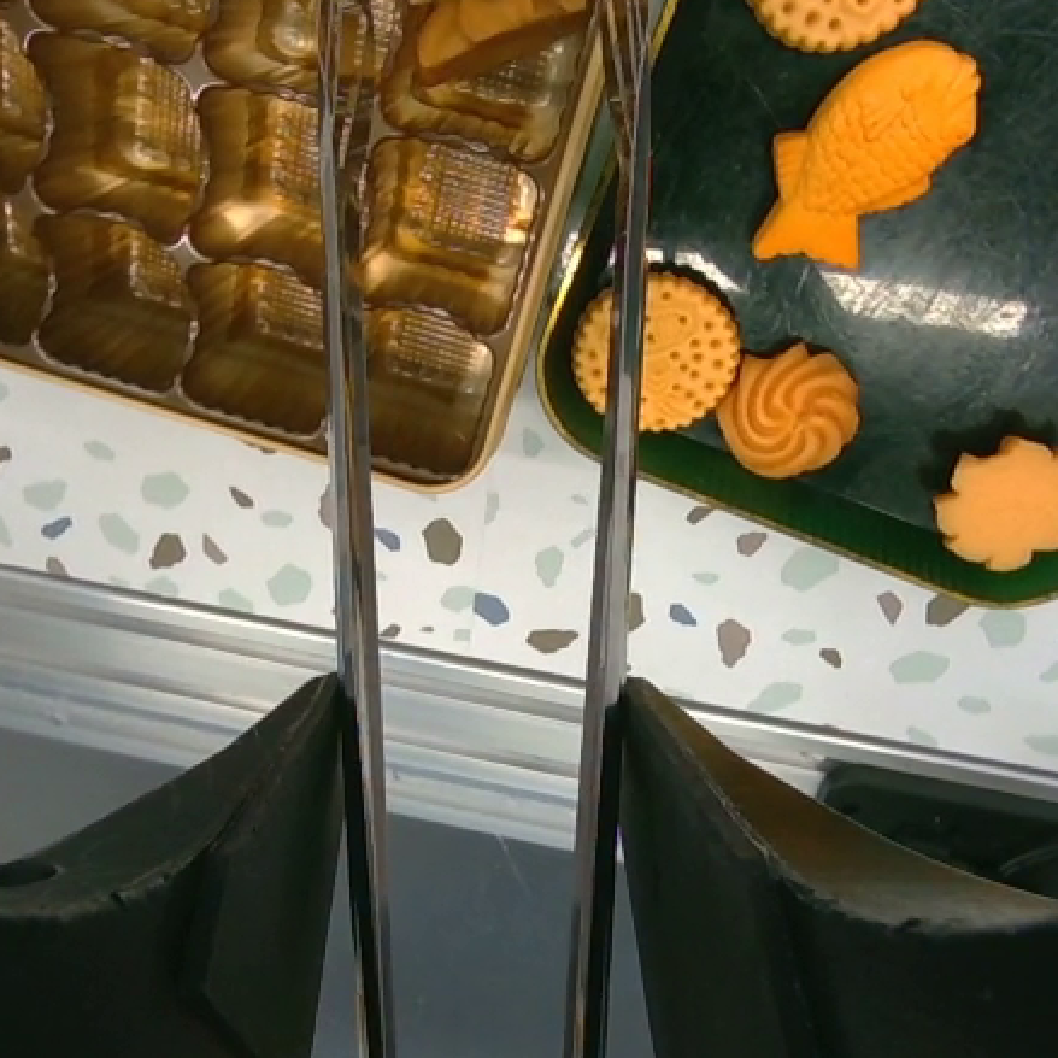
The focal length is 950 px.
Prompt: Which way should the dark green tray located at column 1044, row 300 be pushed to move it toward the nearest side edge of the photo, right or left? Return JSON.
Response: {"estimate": "right"}

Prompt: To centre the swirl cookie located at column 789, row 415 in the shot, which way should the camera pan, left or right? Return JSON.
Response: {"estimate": "right"}

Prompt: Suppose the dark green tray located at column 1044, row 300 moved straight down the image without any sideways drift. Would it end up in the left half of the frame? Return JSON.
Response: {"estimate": "no"}

